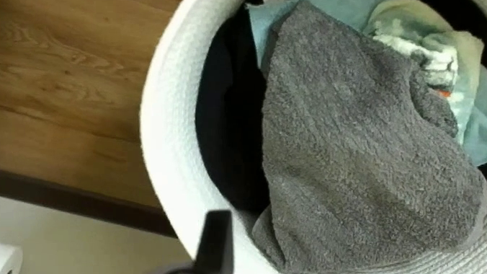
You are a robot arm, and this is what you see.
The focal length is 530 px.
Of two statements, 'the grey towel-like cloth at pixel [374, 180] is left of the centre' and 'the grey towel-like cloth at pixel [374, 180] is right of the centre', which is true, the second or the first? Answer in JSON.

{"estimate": "the second"}

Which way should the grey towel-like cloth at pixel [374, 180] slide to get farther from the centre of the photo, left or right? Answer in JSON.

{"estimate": "right"}

